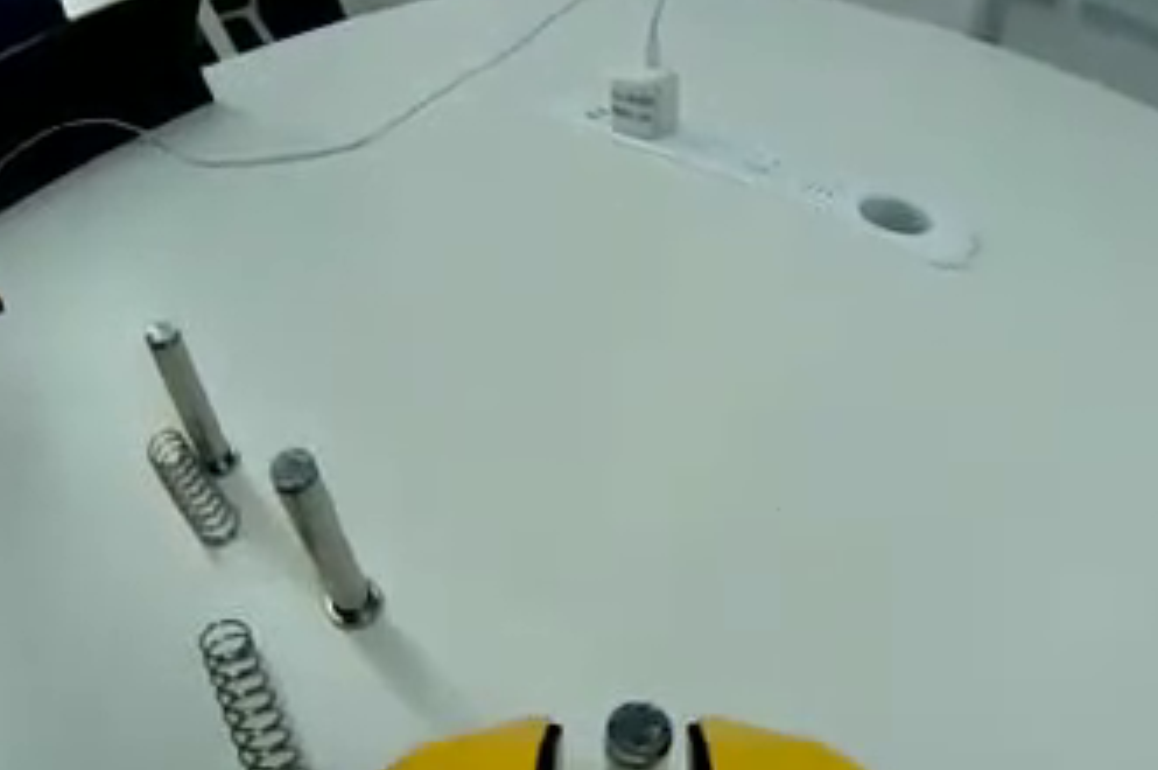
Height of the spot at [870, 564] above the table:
0 centimetres.
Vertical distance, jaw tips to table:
5 centimetres.
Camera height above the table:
17 centimetres.
